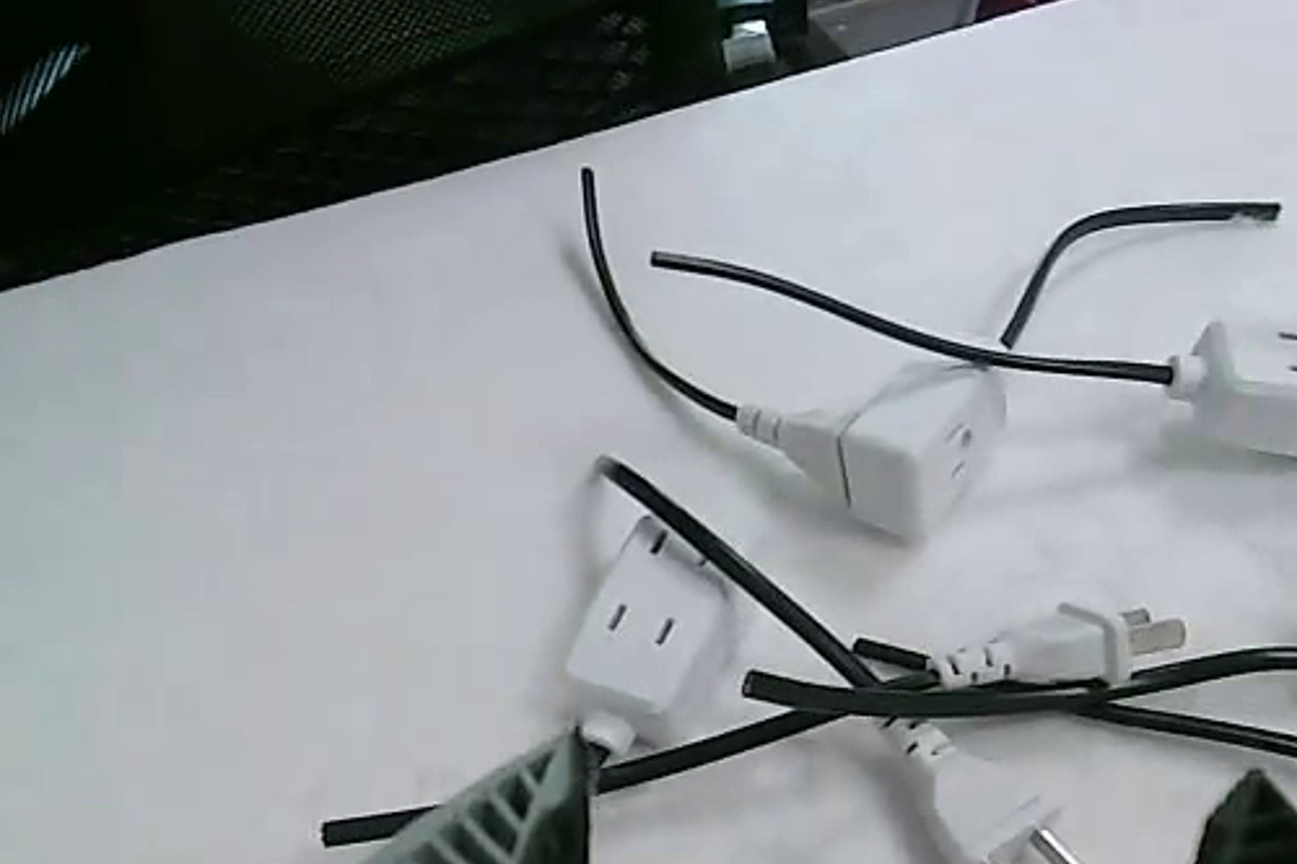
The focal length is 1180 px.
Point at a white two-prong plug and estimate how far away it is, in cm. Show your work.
Location: (987, 813)
Edge pixels: (936, 844), (1035, 791)
Span in pixels = √((1035 − 936)² + (844 − 791)²) = 112 px
Actual span ≈ 2.0 cm
Distance = focal length × actual span / span in pixels = 1180 × 2.0 / 112 = 21.1 cm
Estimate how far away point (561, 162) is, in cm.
33.3
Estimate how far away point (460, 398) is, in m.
0.286
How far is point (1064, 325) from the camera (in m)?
0.274
